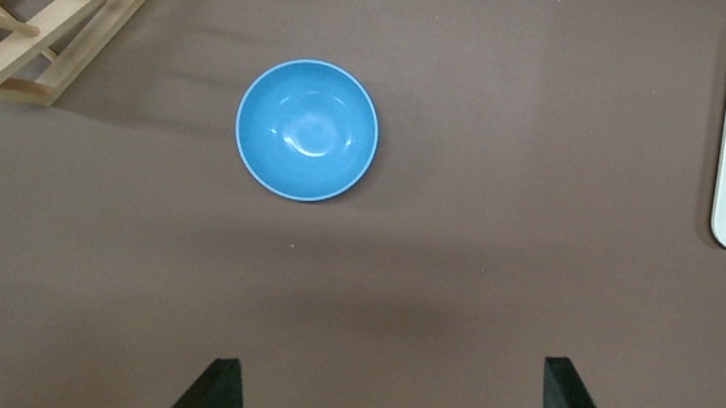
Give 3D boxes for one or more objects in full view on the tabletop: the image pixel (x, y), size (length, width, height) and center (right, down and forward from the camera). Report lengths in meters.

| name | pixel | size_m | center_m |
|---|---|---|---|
| blue bowl | [306, 130] | [0.134, 0.131, 0.047] | [-0.052, -0.073, 0.527] |

